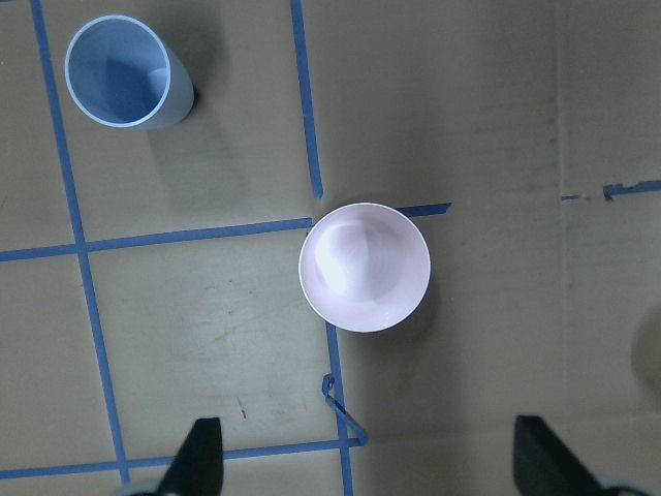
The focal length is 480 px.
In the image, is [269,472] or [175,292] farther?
[269,472]

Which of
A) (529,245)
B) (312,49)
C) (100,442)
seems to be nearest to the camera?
(312,49)

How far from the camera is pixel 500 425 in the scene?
0.51m

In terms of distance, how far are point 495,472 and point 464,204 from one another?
29.3 cm

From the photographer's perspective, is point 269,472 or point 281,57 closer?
point 281,57

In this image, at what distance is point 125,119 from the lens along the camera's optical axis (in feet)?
1.34

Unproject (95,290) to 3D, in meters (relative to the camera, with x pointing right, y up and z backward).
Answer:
(-0.242, -0.044, -0.482)

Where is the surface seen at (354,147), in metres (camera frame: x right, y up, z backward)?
(0.019, 0.096, -0.459)

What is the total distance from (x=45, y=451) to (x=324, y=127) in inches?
17.81

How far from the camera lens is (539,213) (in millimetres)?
469

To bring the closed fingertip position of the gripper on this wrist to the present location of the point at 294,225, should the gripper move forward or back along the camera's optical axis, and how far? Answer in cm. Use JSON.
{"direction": "forward", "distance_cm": 31.1}

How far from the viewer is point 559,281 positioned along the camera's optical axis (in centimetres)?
48.0

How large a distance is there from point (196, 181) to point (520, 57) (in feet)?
1.07

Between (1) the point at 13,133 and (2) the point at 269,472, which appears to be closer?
(1) the point at 13,133

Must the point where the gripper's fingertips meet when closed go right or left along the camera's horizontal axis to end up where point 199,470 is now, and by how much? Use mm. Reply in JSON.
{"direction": "left", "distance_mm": 46}

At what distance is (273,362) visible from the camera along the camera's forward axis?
1.622 ft

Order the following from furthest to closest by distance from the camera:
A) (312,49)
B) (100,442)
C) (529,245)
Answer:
(100,442) → (529,245) → (312,49)

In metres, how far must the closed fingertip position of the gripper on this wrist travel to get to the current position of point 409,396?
0.36

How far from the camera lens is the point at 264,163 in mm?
462

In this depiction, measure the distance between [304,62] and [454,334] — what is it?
1.002 feet

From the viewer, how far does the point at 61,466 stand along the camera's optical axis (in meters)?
0.51

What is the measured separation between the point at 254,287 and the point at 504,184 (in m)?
0.27

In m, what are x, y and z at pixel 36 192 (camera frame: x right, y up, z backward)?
(-0.292, 0.053, -0.466)

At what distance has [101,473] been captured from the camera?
0.52 metres

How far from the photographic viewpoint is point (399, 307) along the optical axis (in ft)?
1.47

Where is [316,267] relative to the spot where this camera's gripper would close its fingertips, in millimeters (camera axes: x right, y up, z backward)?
(-30, 39, -312)

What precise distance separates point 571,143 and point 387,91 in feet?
0.60
